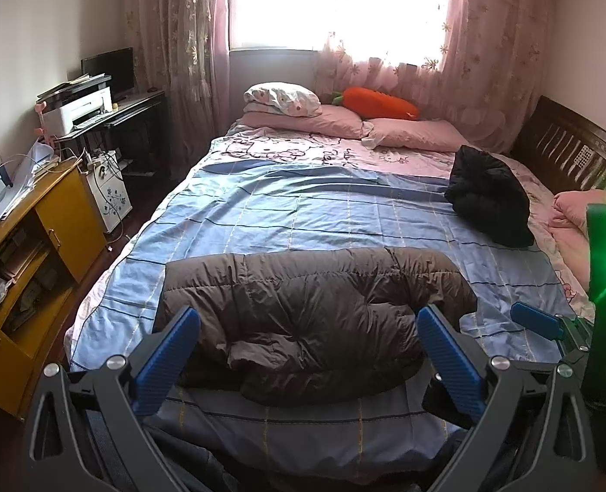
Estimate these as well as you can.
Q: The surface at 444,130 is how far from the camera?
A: 1.388 meters.
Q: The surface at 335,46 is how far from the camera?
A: 1.295 meters.
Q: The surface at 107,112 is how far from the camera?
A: 1.119 meters.
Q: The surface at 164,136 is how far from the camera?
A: 1.720 meters.
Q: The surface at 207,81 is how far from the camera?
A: 1.458 meters.
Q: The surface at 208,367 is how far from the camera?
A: 0.397 meters.
